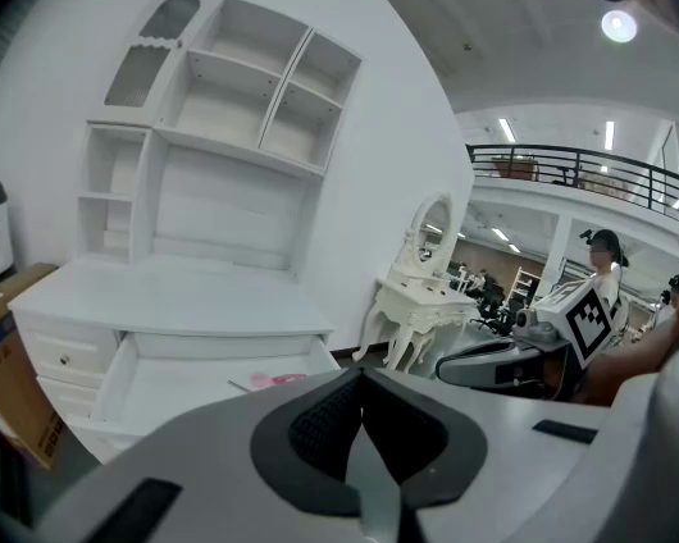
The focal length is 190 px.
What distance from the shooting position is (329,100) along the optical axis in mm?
672

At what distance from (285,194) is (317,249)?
364 millimetres

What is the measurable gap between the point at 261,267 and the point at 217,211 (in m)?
0.359

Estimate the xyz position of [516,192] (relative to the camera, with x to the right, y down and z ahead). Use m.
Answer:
(3.341, -1.539, 2.680)

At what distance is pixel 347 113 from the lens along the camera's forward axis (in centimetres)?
72.3

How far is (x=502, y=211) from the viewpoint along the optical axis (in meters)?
3.413

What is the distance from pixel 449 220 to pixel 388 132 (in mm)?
1021

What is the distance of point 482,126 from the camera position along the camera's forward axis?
294.1 centimetres

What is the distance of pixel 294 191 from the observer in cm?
97.7

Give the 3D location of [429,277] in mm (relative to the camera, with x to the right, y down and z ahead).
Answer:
(796, 51, 1599)

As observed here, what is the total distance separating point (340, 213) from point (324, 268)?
355 mm

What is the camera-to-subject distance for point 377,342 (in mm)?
1742

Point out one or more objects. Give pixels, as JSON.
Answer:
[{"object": "drawer", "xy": [176, 384]}]

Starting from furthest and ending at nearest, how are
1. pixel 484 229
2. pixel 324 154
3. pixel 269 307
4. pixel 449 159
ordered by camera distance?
pixel 484 229
pixel 449 159
pixel 324 154
pixel 269 307

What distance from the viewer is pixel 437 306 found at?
1247 mm

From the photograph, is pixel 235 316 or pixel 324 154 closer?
pixel 235 316

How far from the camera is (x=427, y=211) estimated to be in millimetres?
1462

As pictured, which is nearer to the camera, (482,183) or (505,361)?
(505,361)
